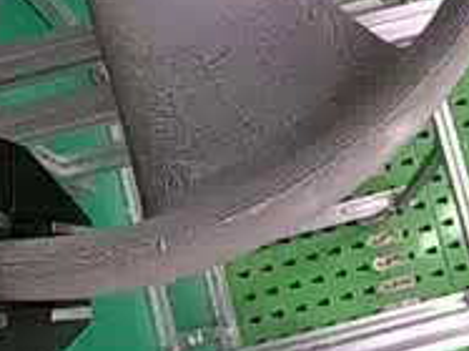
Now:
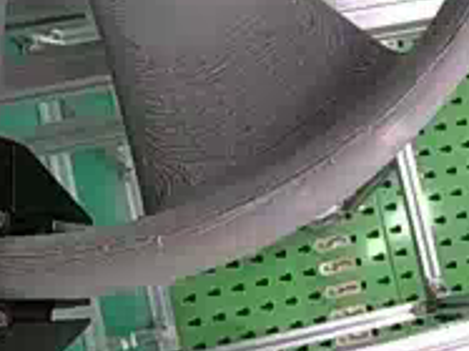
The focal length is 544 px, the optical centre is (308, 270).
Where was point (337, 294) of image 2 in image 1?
[391, 288]
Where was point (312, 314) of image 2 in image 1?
[367, 308]
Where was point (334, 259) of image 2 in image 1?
[388, 254]
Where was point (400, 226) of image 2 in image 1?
[451, 219]
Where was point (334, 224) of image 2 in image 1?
[385, 220]
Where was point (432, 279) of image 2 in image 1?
out of view
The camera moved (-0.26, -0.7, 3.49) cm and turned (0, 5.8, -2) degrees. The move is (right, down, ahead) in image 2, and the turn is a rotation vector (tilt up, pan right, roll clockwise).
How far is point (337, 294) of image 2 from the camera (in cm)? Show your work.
In image 1: (391, 288)
Lens distortion: small
With the camera's turn undone = (391, 288) rotated by (0, -5.8, 2) degrees = (335, 290)
Parallax in y = 290 - 294 = -4 px, too small to triangulate
Depth by eye ≈ 112.6 cm
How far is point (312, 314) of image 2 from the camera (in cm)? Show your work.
In image 1: (367, 308)
Lens distortion: small
With the camera's turn undone = (367, 308) rotated by (0, -5.8, 2) degrees = (310, 309)
Parallax in y = 309 - 314 = -5 px, too small to triangulate
Depth by eye ≈ 111.8 cm
